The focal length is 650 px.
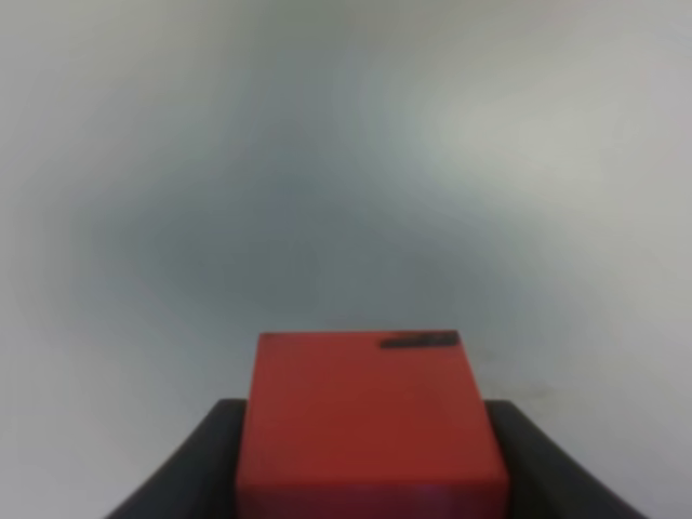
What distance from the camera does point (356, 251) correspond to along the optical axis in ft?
0.69

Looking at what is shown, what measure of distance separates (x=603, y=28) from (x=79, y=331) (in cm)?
18.9

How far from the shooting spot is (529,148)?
0.650 feet

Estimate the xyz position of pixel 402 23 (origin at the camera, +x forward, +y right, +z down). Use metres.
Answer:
(0.190, 0.015, -0.069)

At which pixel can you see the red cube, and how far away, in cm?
(366, 415), 10.9 cm

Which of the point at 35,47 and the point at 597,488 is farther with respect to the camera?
the point at 35,47

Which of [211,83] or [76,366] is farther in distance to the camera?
[76,366]

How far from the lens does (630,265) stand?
20.7 cm

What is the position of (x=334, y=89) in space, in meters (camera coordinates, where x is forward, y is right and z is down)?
(0.196, -0.005, -0.052)

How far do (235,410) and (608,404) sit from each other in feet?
0.50

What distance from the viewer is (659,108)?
0.634 ft

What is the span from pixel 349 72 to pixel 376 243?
5.3 centimetres

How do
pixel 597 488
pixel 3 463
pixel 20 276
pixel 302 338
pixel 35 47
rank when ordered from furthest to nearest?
pixel 3 463
pixel 20 276
pixel 35 47
pixel 302 338
pixel 597 488

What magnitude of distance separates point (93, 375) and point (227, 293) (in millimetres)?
57

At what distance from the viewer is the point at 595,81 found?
0.19 m

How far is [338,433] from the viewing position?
0.346ft

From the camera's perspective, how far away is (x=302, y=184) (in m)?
0.20

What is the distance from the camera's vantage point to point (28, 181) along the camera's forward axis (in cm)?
20.8
